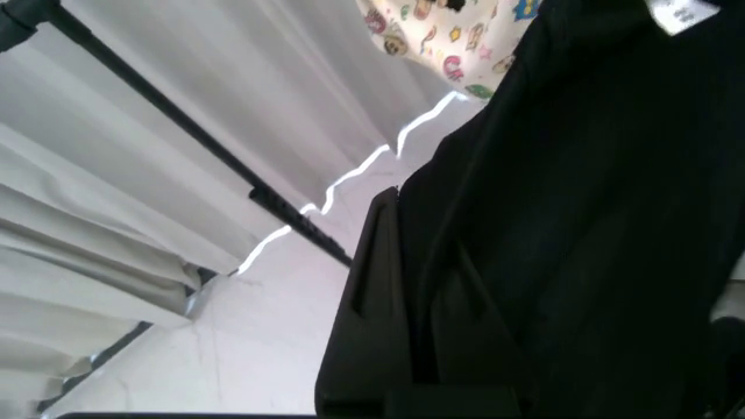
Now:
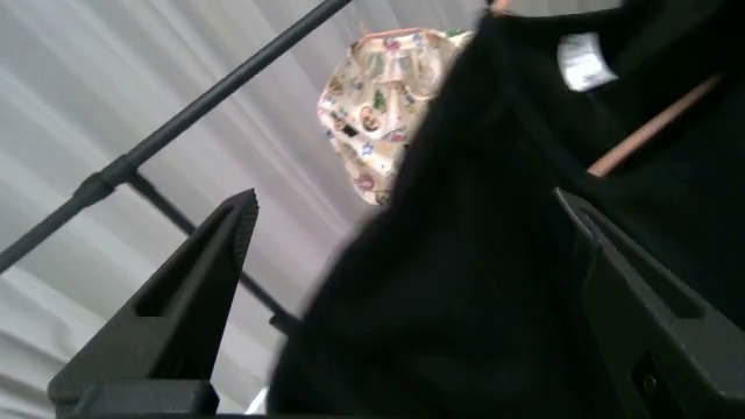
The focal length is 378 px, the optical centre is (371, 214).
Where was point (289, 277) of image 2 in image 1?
[281, 140]
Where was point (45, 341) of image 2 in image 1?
[38, 191]
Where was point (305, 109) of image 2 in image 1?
out of view
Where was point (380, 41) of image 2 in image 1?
out of view
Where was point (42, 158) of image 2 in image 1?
out of view
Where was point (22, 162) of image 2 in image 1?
out of view
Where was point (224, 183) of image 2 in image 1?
[203, 28]
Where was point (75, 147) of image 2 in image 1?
out of view
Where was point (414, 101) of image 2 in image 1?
out of view
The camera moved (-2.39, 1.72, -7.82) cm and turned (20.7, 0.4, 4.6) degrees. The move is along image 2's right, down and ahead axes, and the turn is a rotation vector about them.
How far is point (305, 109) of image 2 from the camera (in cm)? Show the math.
Same point in image 1: out of view, so can't triangulate
Estimated depth ≈ 135.6 cm
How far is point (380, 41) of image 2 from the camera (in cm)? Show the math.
Same point in image 1: out of view, so can't triangulate
Estimated depth ≈ 65.4 cm
